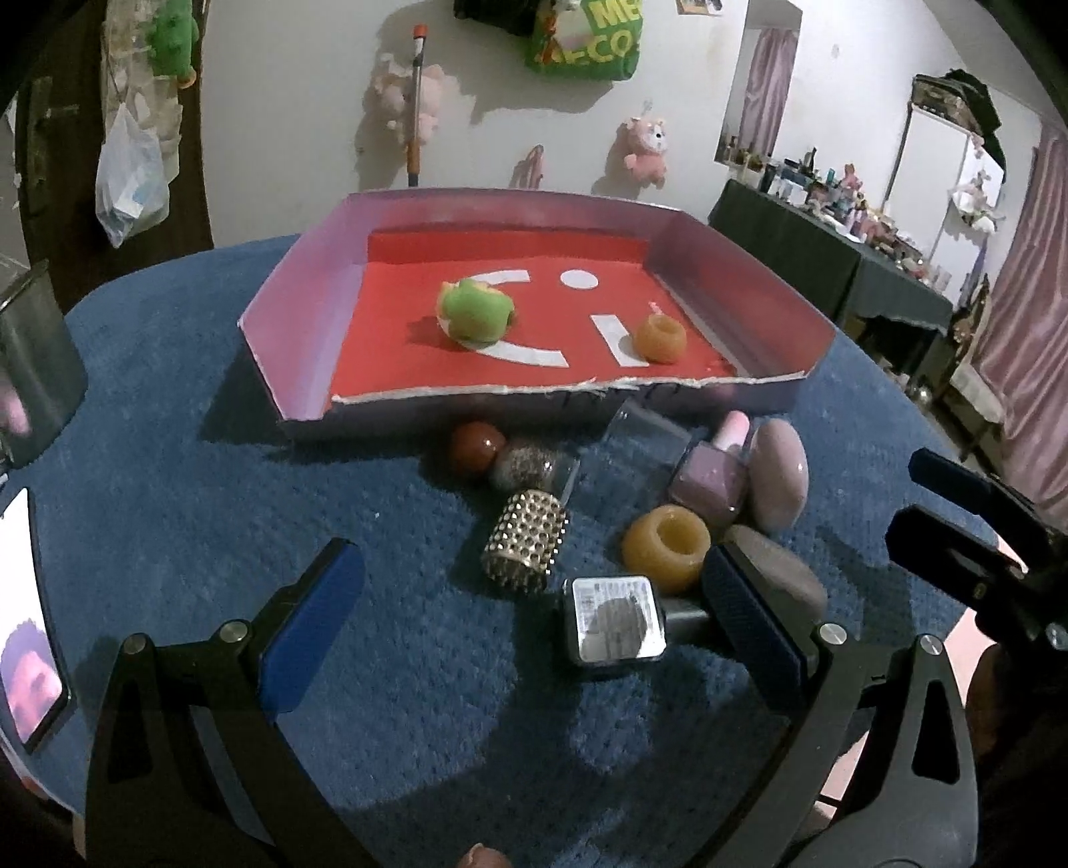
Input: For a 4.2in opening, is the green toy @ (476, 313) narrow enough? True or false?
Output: true
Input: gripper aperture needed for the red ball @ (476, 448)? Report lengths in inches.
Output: I'd say 0.9in.
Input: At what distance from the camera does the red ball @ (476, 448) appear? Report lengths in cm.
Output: About 16.2cm.
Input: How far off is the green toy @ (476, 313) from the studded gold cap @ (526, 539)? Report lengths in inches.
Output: Around 5.6in.
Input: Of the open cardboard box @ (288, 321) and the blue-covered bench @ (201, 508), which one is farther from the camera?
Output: It would be the open cardboard box.
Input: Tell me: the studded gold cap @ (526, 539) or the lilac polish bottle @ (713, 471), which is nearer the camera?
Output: The studded gold cap is closer.
